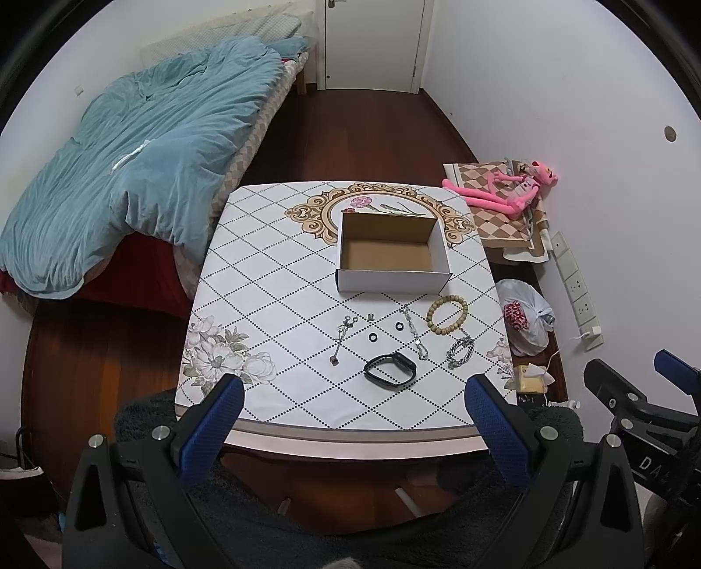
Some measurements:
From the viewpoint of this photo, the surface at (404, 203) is 560mm away.
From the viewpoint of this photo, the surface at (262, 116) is 782mm away.
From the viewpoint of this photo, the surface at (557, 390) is 735mm away.
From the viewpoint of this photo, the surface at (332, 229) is 514mm away.
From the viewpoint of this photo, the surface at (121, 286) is 574mm away.
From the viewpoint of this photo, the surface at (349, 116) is 1601mm away.
